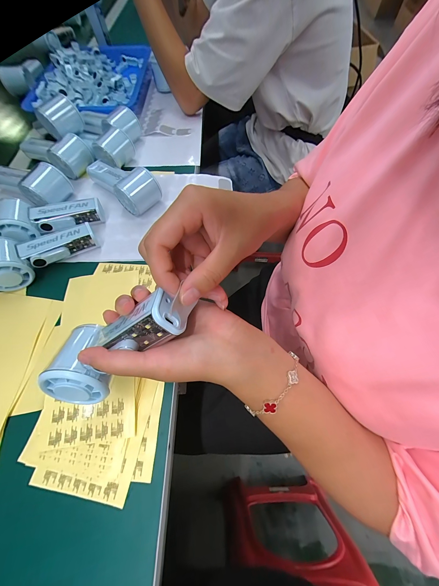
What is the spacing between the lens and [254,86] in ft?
1.525

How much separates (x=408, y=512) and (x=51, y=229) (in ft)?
1.747

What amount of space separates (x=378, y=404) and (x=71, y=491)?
30.6 centimetres

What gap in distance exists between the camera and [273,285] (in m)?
0.385

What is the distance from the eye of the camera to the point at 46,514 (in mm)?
222

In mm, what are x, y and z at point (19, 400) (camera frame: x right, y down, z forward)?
(-242, 129, 264)

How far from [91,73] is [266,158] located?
0.514 m

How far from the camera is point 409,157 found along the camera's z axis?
0.155 m

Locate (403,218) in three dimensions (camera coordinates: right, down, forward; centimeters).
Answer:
(13.8, -5.6, 16.4)

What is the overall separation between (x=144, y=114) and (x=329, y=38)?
16.37 inches

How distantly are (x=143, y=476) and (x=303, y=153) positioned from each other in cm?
78.1

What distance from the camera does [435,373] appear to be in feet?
0.439

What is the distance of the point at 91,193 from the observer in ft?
1.368

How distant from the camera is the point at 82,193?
0.415m

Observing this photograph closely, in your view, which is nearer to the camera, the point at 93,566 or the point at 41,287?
the point at 93,566

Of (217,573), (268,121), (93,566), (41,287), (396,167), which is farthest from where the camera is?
(268,121)

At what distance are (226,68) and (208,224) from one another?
0.465 meters

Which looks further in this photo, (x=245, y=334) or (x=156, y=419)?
(x=156, y=419)

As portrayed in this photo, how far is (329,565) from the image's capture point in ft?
1.437

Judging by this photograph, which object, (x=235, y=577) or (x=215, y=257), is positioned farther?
(x=235, y=577)

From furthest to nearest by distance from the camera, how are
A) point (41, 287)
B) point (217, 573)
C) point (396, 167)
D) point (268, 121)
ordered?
1. point (268, 121)
2. point (217, 573)
3. point (41, 287)
4. point (396, 167)

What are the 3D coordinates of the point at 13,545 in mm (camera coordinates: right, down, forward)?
(-200, 245, 213)

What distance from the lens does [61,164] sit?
413 mm
